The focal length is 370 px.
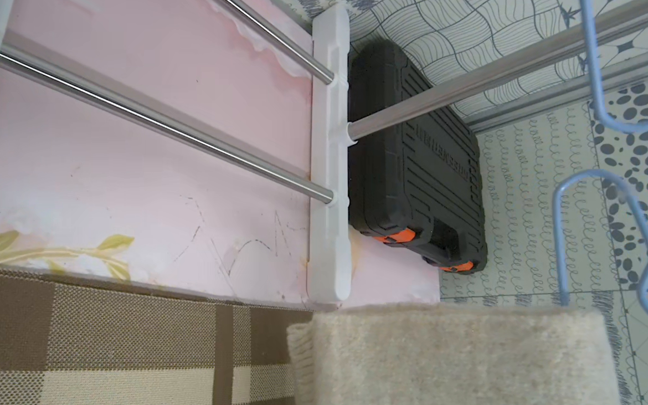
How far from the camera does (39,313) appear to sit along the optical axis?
22.6cm

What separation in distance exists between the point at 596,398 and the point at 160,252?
319 millimetres

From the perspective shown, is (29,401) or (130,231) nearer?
(29,401)

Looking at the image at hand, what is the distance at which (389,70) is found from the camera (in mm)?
571

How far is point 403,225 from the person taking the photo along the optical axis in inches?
20.49

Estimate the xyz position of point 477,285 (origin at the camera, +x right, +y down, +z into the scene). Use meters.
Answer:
(0.300, 0.159, 0.778)

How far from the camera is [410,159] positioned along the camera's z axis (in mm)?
559

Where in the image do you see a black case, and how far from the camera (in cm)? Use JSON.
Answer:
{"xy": [415, 161], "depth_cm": 57.4}

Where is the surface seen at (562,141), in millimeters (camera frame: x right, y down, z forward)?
(433, -101, 759)

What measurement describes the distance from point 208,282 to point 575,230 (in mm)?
649

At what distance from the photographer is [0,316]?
210mm

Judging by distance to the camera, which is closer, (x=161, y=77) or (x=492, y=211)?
(x=161, y=77)

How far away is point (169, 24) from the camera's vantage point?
0.37 metres

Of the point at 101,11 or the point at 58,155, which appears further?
the point at 101,11

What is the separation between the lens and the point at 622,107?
2.349 ft

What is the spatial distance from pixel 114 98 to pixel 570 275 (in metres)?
0.73

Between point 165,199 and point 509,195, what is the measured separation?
68.3 cm

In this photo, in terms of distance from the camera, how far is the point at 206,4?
41.5cm
